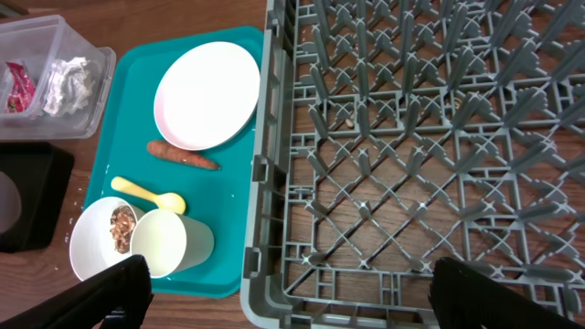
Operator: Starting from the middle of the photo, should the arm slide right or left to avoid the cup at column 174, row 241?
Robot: Right
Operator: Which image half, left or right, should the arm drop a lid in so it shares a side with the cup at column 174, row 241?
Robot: Left
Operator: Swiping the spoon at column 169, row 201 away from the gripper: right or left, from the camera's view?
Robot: Left
